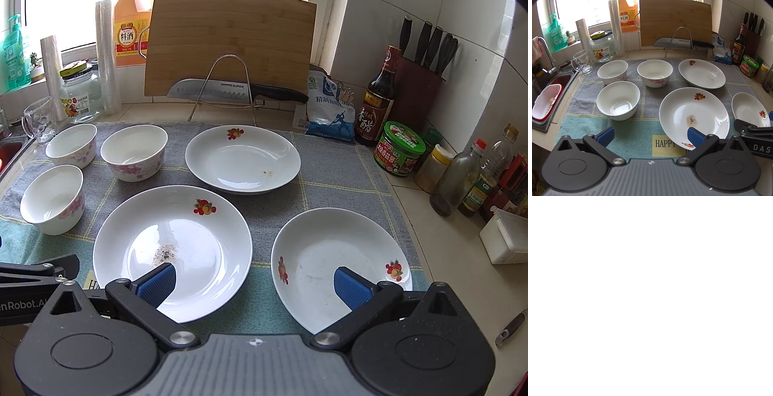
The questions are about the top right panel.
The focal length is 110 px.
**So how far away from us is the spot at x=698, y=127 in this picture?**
259 mm.

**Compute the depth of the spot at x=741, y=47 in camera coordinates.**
387 mm.

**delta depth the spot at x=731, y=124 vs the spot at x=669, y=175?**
211 mm.

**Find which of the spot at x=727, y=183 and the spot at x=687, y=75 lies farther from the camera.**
The spot at x=687, y=75.

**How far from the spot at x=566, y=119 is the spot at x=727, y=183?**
392 mm.

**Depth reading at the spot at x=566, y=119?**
279 mm.

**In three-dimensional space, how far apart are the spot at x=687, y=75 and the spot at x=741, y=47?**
374 mm.

